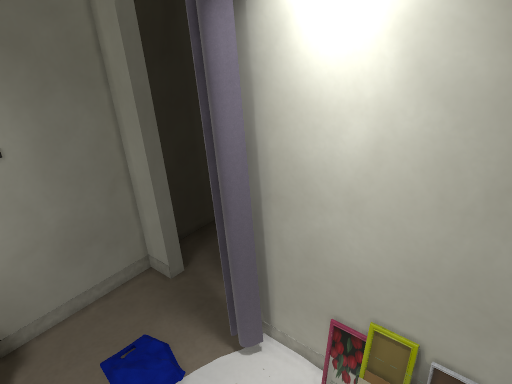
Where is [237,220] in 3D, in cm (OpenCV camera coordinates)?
(-8.7, 13.4, 196.8)

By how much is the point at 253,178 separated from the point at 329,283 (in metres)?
0.610

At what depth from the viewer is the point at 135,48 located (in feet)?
7.800

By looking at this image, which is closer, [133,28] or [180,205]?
[133,28]

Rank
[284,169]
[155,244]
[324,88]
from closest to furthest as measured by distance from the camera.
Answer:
[324,88] → [284,169] → [155,244]

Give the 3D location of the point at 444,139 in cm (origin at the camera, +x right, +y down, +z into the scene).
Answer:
(60.1, -16.7, 133.9)

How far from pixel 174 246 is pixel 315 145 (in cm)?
164.1

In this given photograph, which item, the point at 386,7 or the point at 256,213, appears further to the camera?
the point at 256,213

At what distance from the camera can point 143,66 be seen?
2.444 metres

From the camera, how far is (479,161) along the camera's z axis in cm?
129.3

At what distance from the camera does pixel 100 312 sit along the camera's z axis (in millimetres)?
2788

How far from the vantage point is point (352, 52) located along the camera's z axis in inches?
56.39

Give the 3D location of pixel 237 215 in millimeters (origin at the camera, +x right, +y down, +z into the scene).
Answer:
(-86, 109, 1956)

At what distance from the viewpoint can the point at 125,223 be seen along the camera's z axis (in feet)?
9.611

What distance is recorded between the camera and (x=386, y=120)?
1446 mm

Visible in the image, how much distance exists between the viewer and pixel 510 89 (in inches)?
45.79

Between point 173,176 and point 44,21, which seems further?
point 173,176

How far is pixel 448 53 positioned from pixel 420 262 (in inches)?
29.82

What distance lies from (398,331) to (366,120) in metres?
0.921

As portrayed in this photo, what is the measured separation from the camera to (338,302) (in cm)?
196.6

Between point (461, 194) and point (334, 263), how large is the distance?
0.679 metres

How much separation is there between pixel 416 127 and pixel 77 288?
2360 mm

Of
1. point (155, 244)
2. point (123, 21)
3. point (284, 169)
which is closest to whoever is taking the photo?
point (284, 169)
